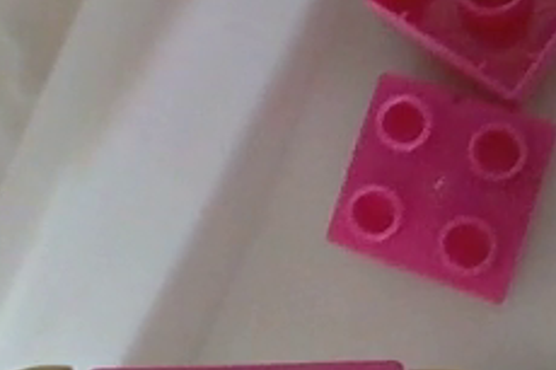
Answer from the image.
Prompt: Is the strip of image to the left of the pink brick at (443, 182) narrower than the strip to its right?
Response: no

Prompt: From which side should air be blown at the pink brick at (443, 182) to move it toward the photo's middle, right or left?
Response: right

